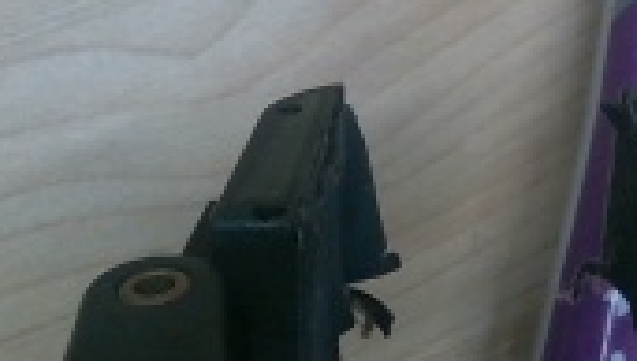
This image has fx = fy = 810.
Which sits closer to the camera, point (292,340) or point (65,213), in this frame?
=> Point (292,340).
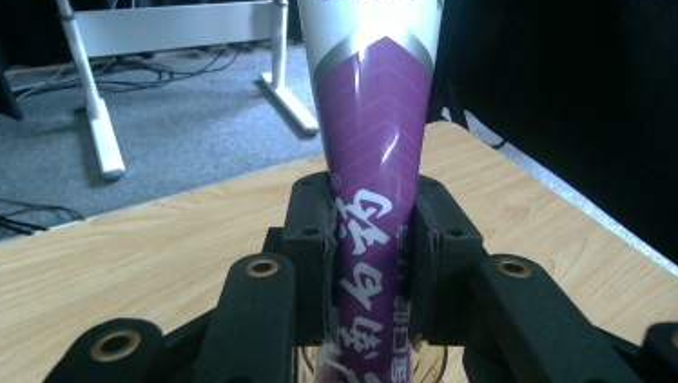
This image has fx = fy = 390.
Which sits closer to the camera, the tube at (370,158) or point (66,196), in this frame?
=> The tube at (370,158).
